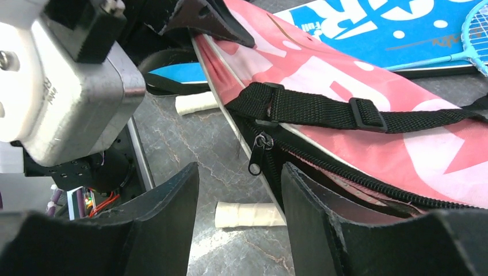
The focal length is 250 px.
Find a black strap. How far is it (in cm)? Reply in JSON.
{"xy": [300, 108], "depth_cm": 14.4}
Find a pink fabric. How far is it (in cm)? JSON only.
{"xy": [402, 159], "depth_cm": 14.4}
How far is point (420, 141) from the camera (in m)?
0.15
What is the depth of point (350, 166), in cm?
13.8
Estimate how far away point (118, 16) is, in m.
0.06
